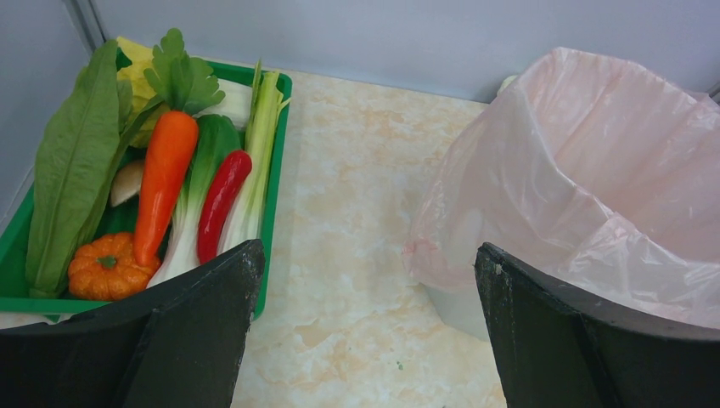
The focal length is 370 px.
depth reading for the small orange pumpkin ... 34 cm.
est. length of the orange carrot ... 16 cm.
3D dist the orange carrot near [173, 139] to the small orange pumpkin near [106, 275] ... 15 cm.
